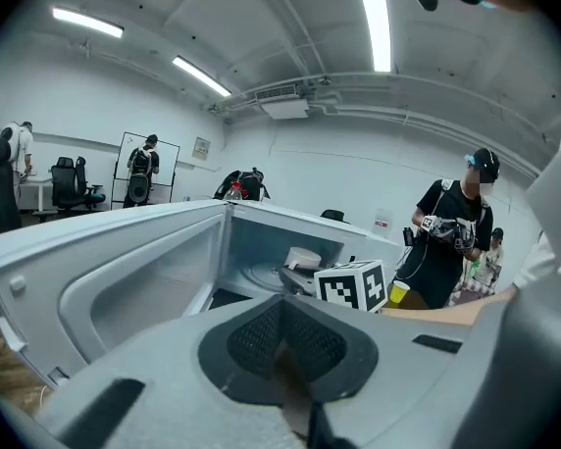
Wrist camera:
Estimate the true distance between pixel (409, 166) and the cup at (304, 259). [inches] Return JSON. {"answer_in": 112.0}
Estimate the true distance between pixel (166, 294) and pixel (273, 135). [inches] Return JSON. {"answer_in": 147.4}
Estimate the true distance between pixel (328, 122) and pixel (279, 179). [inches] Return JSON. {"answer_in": 62.7}
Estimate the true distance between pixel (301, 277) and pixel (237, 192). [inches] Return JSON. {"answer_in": 20.0}
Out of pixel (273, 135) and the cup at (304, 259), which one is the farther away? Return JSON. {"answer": "pixel (273, 135)"}
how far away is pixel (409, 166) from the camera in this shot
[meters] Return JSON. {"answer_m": 1.917}
